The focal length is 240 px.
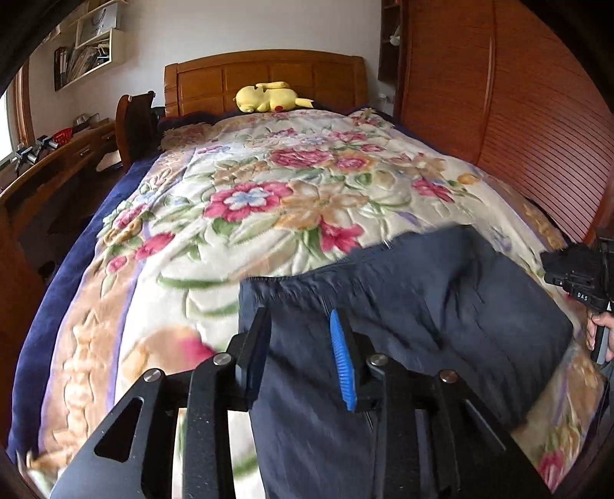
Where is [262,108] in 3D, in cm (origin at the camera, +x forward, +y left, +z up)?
(117.0, 22.8, 86.8)

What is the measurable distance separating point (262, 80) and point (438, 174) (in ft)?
4.203

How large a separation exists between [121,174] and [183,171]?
0.550 m

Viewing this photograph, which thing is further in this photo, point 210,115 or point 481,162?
point 210,115

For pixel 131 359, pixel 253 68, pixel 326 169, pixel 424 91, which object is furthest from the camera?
pixel 253 68

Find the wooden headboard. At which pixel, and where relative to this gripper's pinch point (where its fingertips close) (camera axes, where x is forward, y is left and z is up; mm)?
(265, 77), offset (1092, 238, 1228)

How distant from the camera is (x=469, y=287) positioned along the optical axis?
0.961ft

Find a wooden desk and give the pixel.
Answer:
(50, 169)

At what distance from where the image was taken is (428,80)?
3.080 ft

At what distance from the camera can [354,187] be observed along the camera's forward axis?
58.3 centimetres

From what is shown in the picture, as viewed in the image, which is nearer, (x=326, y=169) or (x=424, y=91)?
(x=326, y=169)

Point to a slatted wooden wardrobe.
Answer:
(537, 115)

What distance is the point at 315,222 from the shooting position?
0.459 metres

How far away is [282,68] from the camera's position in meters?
1.213

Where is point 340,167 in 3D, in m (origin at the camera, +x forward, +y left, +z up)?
(0.695, -0.122, 0.281)

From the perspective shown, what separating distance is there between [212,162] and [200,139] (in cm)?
40.3

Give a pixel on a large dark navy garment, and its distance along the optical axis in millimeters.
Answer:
[403, 307], 284 millimeters

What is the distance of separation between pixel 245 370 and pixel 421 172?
807 mm

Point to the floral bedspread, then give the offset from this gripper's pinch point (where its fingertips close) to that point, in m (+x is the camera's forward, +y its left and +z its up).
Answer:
[269, 200], offset (0.391, 0.072, 0.164)

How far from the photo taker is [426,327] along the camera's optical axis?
0.255m

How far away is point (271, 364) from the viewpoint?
0.734 feet

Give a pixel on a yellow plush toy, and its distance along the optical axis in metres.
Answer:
(269, 98), 1.164 metres

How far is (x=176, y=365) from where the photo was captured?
23.8 centimetres
